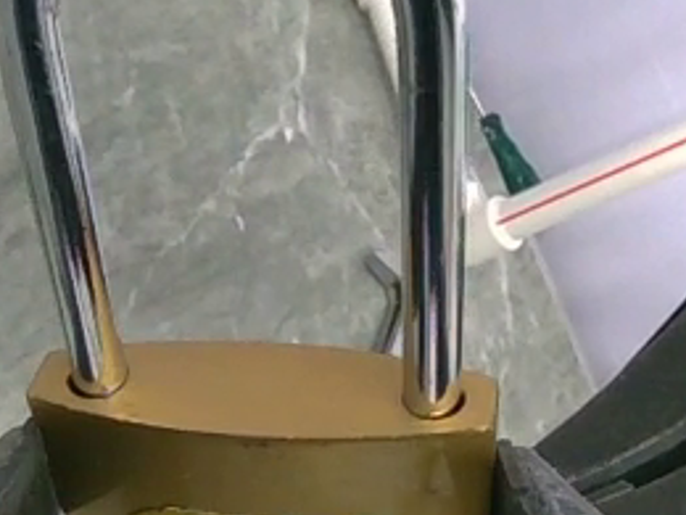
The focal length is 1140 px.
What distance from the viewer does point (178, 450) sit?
132 millimetres

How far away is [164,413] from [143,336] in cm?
39.1

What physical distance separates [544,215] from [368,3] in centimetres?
17.9

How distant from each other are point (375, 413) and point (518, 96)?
2.376 ft

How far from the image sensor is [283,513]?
0.13 m

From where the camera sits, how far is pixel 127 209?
1.756 ft

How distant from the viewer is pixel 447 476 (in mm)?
133

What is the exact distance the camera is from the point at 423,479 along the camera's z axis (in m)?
0.13

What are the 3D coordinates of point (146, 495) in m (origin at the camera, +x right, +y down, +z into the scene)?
(-0.024, 0.029, 0.136)

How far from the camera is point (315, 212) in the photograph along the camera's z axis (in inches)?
24.86

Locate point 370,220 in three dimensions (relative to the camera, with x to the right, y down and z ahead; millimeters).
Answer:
(16, -21, 666)

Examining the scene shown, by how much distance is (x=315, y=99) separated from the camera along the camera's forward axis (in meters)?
0.66

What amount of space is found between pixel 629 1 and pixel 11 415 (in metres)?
0.51

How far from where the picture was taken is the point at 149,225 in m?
0.54

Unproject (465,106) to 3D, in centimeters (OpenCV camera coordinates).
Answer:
(1.3, -1.5, 11.9)

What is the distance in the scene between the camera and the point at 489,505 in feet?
0.45
